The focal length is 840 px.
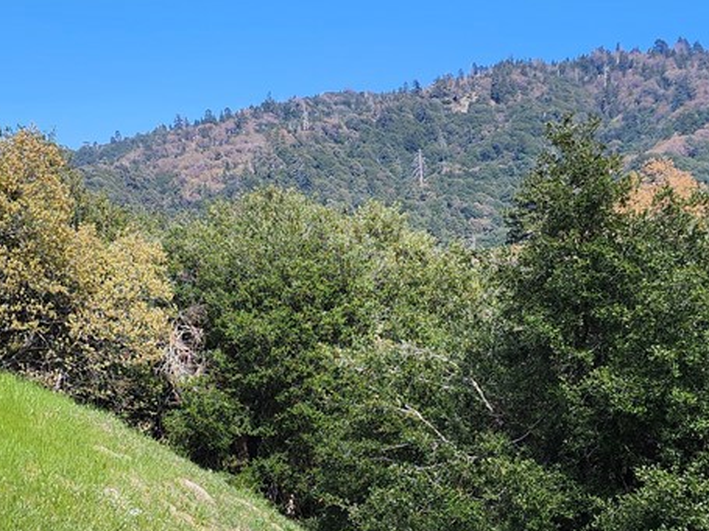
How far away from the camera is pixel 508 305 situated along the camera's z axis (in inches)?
880

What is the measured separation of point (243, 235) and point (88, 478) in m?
26.9

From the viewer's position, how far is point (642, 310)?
18.9 meters

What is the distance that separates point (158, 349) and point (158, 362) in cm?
204

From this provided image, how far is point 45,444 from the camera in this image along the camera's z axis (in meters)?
10.5

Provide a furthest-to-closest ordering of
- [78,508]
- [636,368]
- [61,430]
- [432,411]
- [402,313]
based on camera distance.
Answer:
[402,313], [432,411], [636,368], [61,430], [78,508]

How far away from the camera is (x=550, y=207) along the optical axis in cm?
2120

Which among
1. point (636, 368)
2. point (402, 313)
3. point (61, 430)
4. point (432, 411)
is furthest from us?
point (402, 313)

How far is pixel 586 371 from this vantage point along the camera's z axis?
20.0 m

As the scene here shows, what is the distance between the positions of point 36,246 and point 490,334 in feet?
48.4

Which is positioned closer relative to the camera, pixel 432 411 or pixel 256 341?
pixel 432 411

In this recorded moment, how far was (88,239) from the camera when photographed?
28.9 metres

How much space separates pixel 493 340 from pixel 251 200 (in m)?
24.0

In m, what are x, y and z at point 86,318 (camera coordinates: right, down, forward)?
(-8.95, 1.80, 27.63)

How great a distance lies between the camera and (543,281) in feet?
69.2

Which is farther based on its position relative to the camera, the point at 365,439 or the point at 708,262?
the point at 365,439

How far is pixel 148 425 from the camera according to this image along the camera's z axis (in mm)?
34654

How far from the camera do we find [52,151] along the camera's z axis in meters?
28.4

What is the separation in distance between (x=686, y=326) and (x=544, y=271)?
363 centimetres

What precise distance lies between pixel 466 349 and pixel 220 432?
11756 millimetres

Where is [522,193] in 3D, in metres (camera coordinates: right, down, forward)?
(4.42, -1.84, 22.53)

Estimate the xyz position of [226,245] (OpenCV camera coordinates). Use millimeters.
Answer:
(-5537, -813, 36164)

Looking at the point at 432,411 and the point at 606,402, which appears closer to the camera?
the point at 606,402
